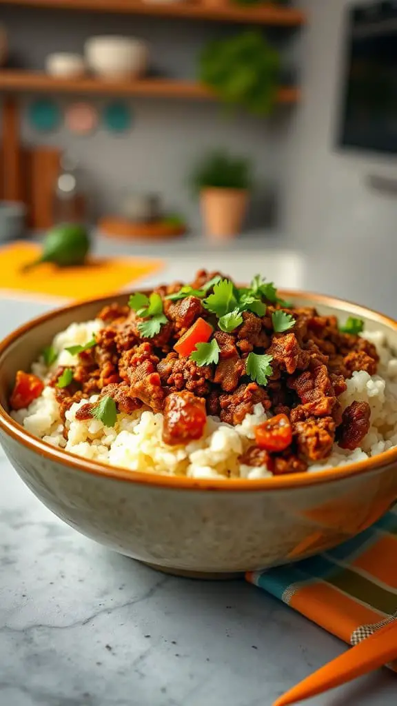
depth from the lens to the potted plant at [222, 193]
~2.39 m.

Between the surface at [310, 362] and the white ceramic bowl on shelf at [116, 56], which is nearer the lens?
The surface at [310, 362].

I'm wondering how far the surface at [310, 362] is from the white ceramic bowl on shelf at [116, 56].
~1.37 m.

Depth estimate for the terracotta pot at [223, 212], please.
~2.41 m.

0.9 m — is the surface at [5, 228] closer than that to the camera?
No.

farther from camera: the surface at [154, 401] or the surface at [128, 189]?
The surface at [128, 189].

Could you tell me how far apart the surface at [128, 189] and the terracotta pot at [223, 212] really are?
~0.25 m.

